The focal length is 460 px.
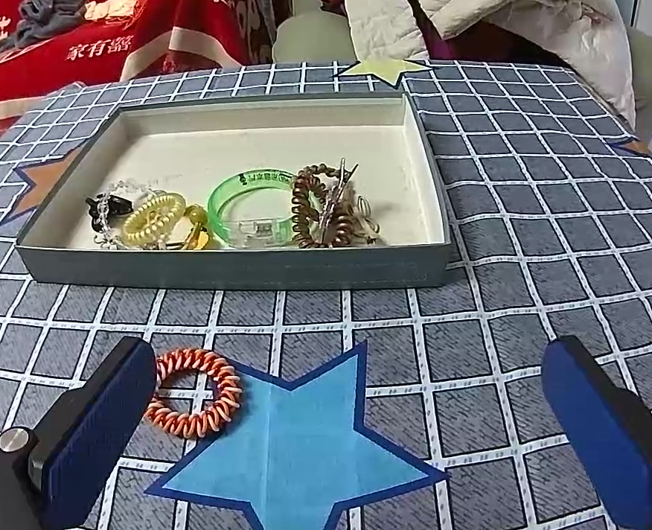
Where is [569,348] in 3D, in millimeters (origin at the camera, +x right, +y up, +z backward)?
(53, -20, -90)

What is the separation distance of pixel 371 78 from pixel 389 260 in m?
0.326

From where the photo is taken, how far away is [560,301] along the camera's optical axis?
0.259 metres

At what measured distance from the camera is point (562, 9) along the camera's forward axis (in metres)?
0.667

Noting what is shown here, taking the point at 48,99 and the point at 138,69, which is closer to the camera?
the point at 48,99

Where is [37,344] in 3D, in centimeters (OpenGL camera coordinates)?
(-18.7, -5.6, -25.3)

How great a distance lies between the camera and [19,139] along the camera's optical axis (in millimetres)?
455

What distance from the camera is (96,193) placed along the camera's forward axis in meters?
0.360

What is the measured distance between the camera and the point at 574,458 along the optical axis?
7.39 inches

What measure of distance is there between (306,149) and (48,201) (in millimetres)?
224

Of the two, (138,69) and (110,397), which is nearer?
(110,397)

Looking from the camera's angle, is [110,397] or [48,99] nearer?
[110,397]

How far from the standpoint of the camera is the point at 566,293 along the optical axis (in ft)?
0.863

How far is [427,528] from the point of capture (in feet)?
0.576

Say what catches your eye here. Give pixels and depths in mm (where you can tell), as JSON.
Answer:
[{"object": "green bangle", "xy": [252, 205]}, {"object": "grey-walled tray", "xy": [241, 272], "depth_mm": 270}, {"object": "orange spiral hair tie", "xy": [196, 391]}]

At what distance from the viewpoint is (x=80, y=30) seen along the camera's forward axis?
112.2 centimetres

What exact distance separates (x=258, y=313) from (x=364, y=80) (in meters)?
0.347

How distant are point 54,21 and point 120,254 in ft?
4.527
